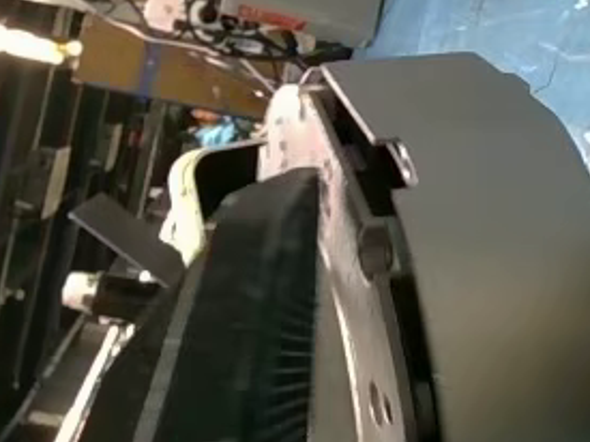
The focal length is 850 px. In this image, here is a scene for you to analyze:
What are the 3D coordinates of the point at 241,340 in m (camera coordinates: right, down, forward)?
(-0.004, 0.010, 0.072)

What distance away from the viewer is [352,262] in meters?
0.10

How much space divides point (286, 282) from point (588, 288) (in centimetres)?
3.2

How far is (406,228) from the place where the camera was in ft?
0.30

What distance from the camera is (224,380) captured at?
0.07 meters

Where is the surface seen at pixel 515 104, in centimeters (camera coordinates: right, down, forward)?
(2.8, -1.4, 10.3)

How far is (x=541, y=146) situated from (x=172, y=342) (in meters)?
0.05

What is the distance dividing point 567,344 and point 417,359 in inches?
0.60

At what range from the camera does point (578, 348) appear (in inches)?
3.34

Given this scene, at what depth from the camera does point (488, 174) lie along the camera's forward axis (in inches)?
3.68

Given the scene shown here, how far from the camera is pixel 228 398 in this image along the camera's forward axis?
0.07 meters

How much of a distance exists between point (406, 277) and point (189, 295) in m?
0.03

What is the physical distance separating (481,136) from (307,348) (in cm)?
3.4

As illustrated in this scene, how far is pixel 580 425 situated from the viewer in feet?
0.28

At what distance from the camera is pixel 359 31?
0.88 metres

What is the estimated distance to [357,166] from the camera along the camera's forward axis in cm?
10.8

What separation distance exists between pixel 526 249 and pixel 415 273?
12 mm

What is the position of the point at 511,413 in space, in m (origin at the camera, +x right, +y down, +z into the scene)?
(0.021, 0.019, 0.085)
